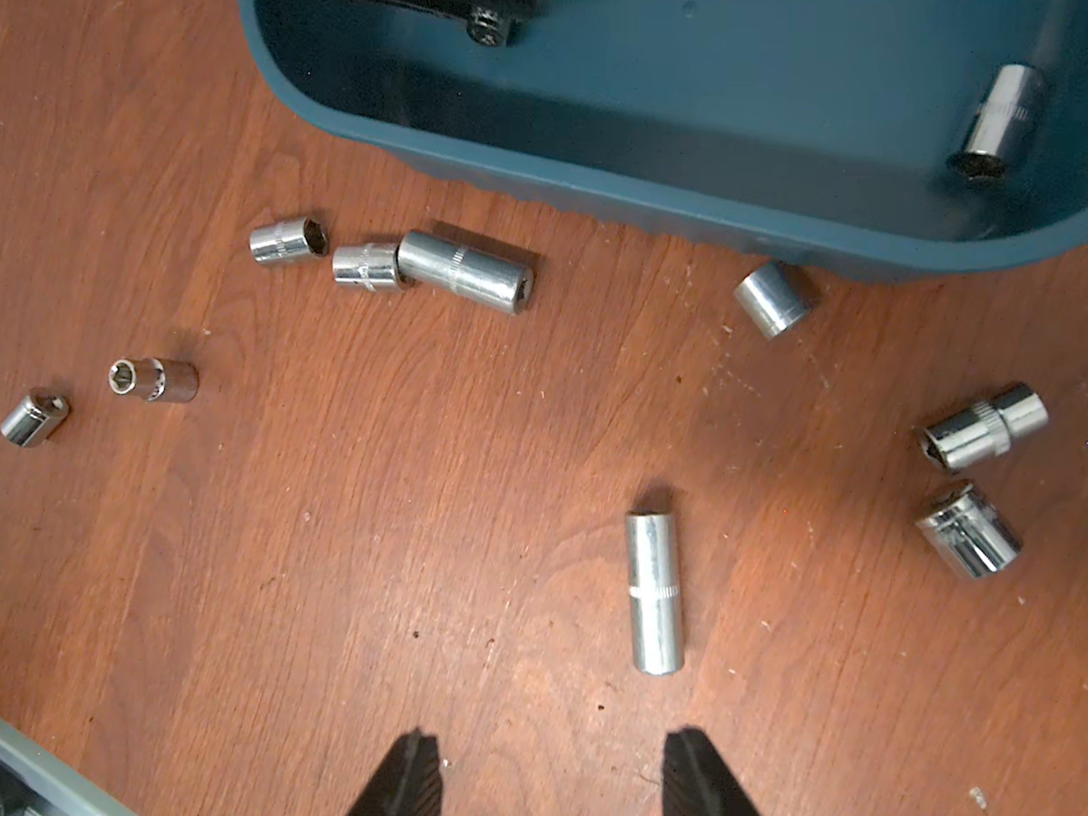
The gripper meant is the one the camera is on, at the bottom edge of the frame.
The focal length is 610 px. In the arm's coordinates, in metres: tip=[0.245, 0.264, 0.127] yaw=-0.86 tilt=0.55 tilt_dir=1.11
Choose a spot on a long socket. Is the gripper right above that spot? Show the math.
Long socket: pixel (653, 591)
Going straight down, the gripper lands at: (641, 612)
Error right in the picture ≈ 0.004 m
Error up in the picture ≈ 0.006 m
Picture right, in the arm's axes = (cos(yaw), sin(yaw)) = (cos(-0.86), sin(-0.86)) = (0.652, -0.758)
Picture up, in the arm's axes = (-sin(yaw), cos(yaw)) = (0.758, 0.652)
Move = error right × picture right + error up × picture up = 0.004 × (0.652, -0.758) + 0.006 × (0.758, 0.652) = (0.007, 0.001) m
Goal = tip + move = (0.245, 0.264) + (0.007, 0.001) = (0.252, 0.265) m
Distance to move = √(0.007² + 0.001²) = 0.007 m
Lined up (within 0.02 m)? 0.007 < 0.02, so yes
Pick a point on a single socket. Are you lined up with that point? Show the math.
Single socket: pixel (775, 298)
Going straight down, the gripper lands at: (641, 612)
Error right in the picture ≈ 0.041 m
Error up in the picture ≈ 0.092 m
Picture right, in the arm's axes = (cos(yaw), sin(yaw)) = (cos(-0.86), sin(-0.86)) = (0.652, -0.758)
Picture up, in the arm's axes = (-sin(yaw), cos(yaw)) = (0.758, 0.652)
Move = error right × picture right + error up × picture up = 0.041 × (0.652, -0.758) + 0.092 × (0.758, 0.652) = (0.096, 0.029) m
Goal = tip + move = (0.245, 0.264) + (0.096, 0.029) = (0.341, 0.293) m
Distance to move = √(0.096² + 0.029²) = 0.100 m
Lined up (within 0.02 m)? 0.100 ≥ 0.02, so no
